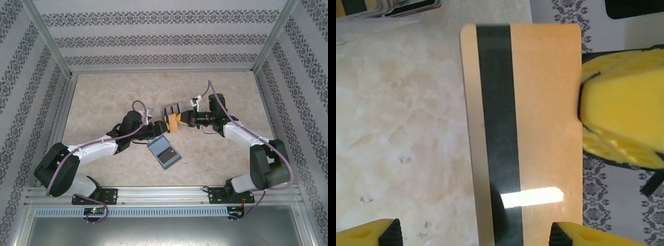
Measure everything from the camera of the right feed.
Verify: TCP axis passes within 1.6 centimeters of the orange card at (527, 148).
Nope.

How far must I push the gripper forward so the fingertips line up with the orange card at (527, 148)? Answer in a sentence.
Depth-wise, along the approach, the orange card at (527, 148) lies in front of the fingers by 1.7 centimeters.

